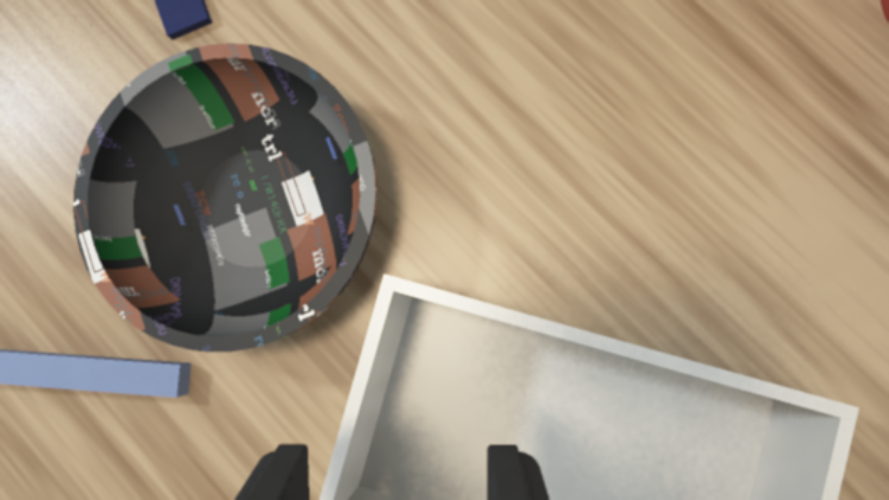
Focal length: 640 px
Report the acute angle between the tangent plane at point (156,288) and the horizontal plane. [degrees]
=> 53
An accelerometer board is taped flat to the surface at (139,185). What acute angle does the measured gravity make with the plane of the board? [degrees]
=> 45
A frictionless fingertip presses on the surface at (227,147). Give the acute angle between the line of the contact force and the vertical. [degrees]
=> 28
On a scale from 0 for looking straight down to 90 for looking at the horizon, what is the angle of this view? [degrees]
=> 7
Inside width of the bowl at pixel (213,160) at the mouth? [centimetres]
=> 8
